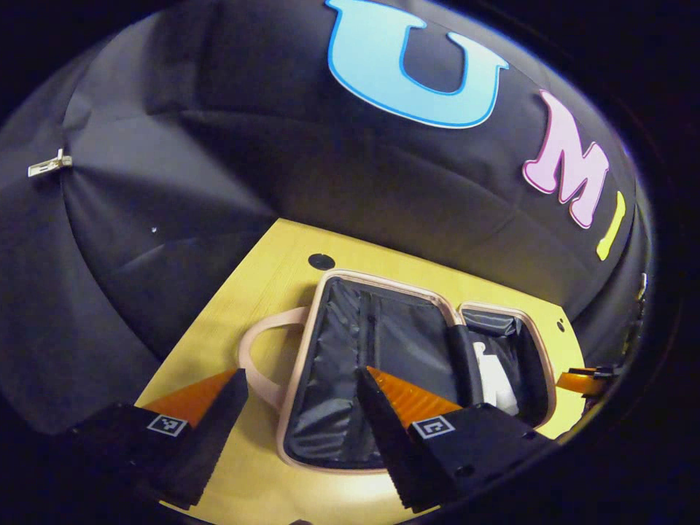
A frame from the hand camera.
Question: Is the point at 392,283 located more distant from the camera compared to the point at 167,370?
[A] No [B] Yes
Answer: B

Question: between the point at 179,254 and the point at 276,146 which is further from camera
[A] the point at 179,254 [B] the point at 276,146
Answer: A

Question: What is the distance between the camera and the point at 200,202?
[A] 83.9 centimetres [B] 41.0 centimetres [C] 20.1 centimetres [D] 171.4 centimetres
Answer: B

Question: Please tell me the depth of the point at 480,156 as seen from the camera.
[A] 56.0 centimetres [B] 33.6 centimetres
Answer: B

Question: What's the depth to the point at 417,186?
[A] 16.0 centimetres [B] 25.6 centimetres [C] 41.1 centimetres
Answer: C

